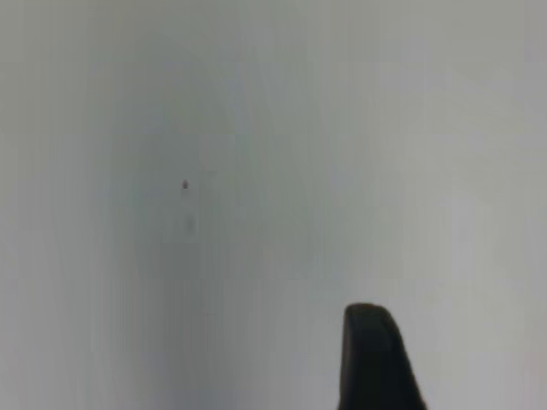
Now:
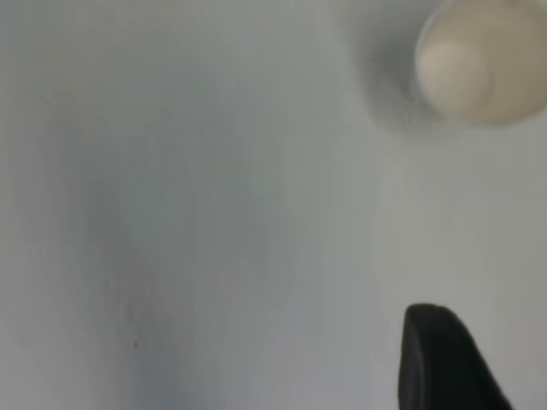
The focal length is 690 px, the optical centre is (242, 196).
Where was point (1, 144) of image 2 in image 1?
out of view
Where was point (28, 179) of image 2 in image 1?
out of view
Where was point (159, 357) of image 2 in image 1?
[219, 235]
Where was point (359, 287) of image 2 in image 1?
[488, 197]
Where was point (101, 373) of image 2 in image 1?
[143, 241]
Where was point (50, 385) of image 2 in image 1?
[79, 243]
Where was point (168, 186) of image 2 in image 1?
[272, 28]
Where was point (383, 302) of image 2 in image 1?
[515, 221]
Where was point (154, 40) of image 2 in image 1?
out of view
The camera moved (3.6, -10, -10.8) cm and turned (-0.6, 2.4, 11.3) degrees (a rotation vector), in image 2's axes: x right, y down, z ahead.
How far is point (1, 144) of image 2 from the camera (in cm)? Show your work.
In image 1: out of view, so can't triangulate
Estimated depth ~ 53.6 cm
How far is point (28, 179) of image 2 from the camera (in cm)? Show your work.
In image 1: out of view, so can't triangulate
Estimated depth ~ 53.5 cm
